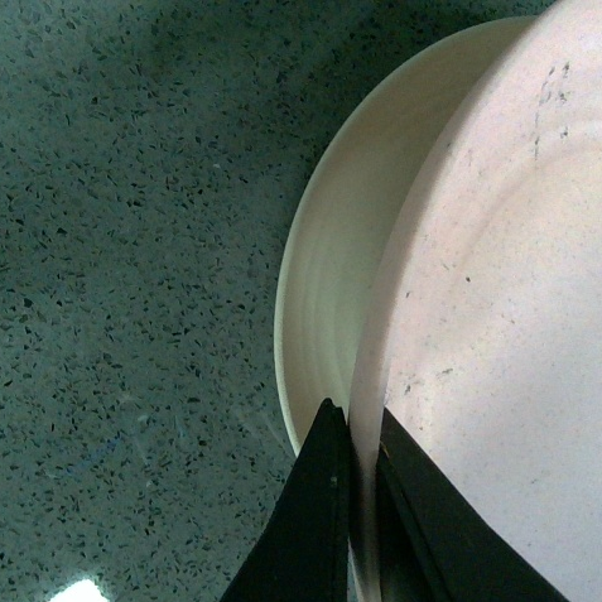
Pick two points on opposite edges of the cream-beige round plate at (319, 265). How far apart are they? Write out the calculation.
True span ~ 13.3 cm
Edges: (279, 400), (451, 36)
Span in pixels = sqrt((451 - 279)**2 + (400 - 36)**2) = 403 px
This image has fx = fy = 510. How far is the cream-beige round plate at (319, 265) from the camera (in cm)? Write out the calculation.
Distance = focal length * true span / span in pixels = 510 * 13.3 / 403 = 16.8 cm
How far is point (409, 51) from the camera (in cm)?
19.7
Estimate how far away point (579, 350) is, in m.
0.135
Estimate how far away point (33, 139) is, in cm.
16.2
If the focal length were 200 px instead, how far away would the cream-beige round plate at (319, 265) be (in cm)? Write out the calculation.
Distance = focal length * true span / span in pixels = 200 * 13.3 / 403 = 6.6 cm
